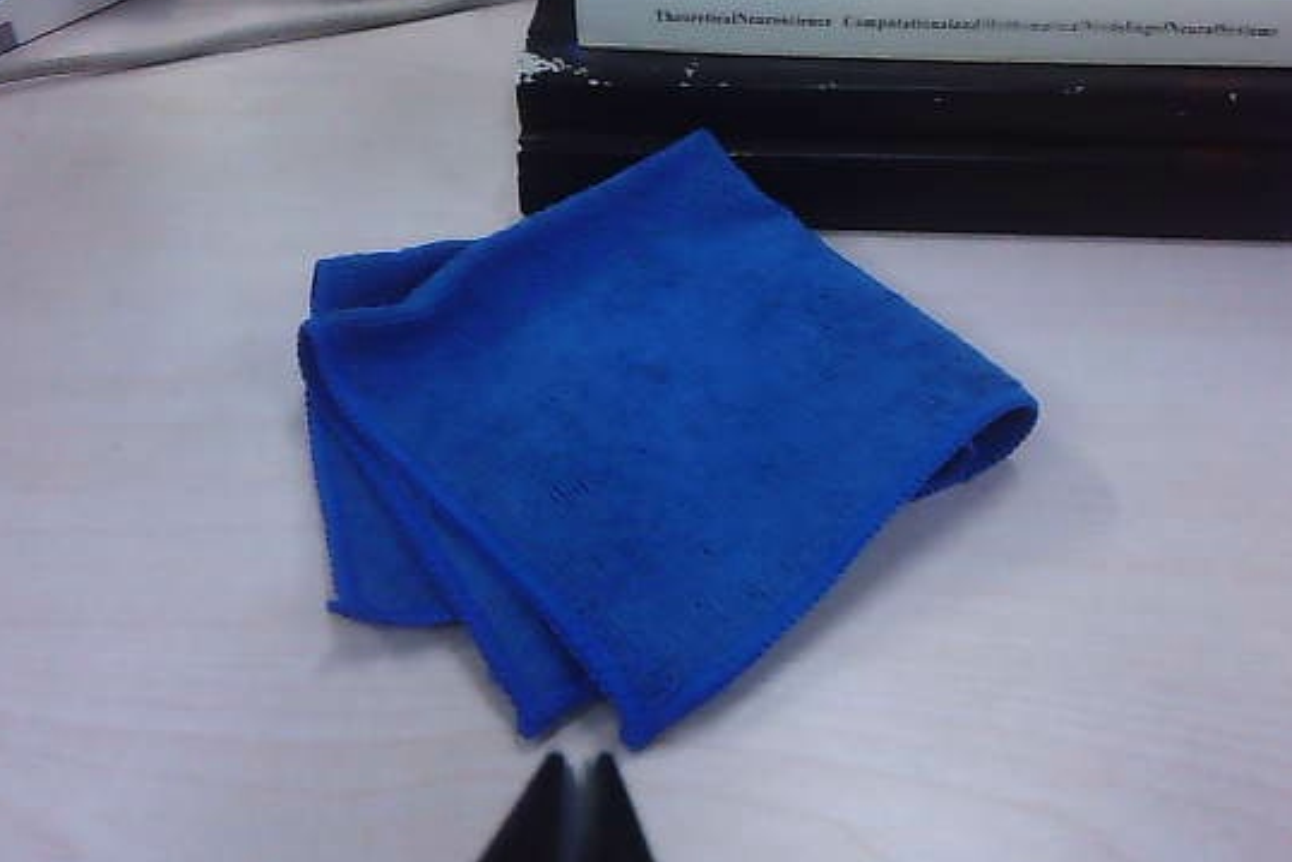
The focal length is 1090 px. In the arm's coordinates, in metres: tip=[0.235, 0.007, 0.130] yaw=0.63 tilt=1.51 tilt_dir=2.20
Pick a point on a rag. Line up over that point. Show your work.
Rag: pixel (632, 431)
Where the gripper would land: below the image
Error right in the image ≈ -0.007 m
Error up in the image ≈ 0.156 m
Image right, in the arm's axes = (cos(yaw), sin(yaw)) = (cos(0.63), sin(0.63)) = (0.808, 0.589)
Image up, in the arm's axes = (-sin(yaw), cos(yaw)) = (-0.589, 0.808)
Move = error right * image right + error up * image up = -0.007 * (0.808, 0.589) + 0.156 * (-0.589, 0.808) = (-0.098, 0.122) m
New position = tip + move = (0.235, 0.007) + (-0.098, 0.122) = (0.137, 0.129) m
Distance to move = sqrt((-0.098)^2 + 0.122^2) = 0.156 m
Already lined up (within 0.02 m)? 0.156 >= 0.02, so no
